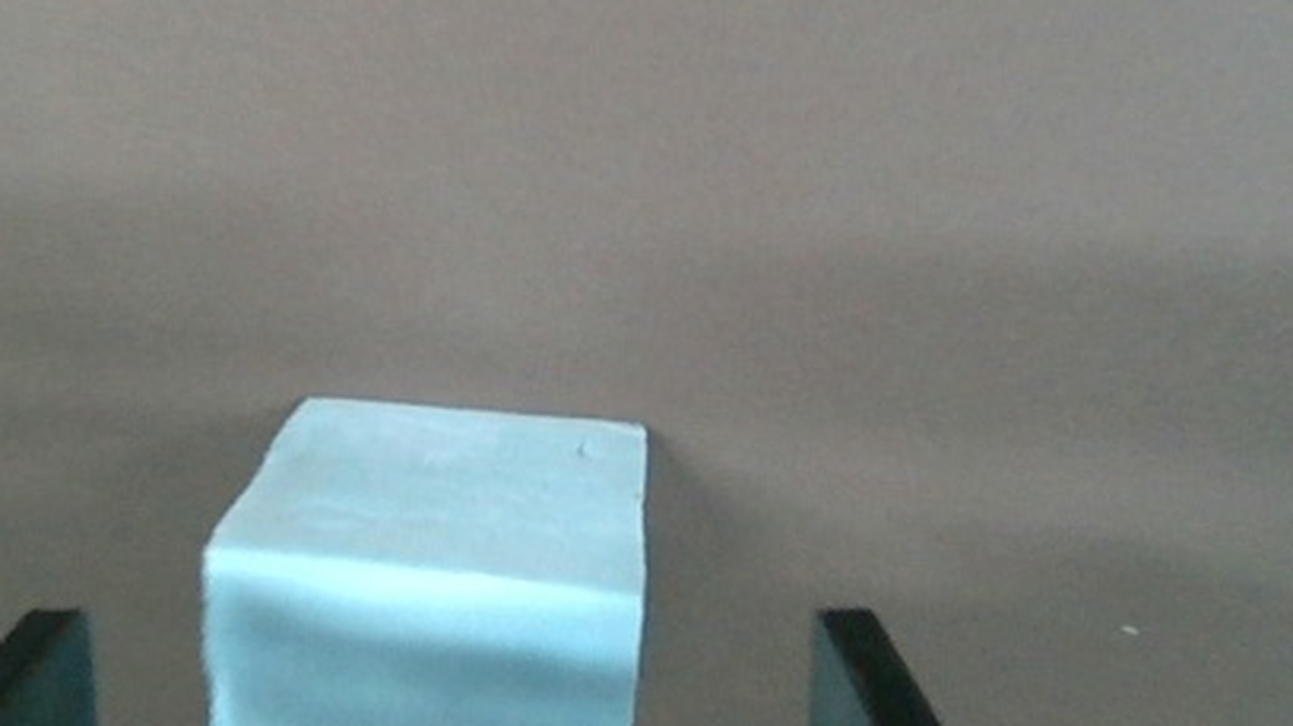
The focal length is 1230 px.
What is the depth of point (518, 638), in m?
0.166
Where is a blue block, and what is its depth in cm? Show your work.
Position in the image: (419, 572)
Endpoints: (206, 654), (635, 689)
Span in pixels = sqrt((635 - 206)^2 + (689 - 654)^2) = 430 px
True span ≈ 6.0 cm
Distance from the camera = focal length * true span / span in pixels = 1230 * 6.0 / 430 = 17.2 cm
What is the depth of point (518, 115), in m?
0.204
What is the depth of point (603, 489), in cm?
19.3
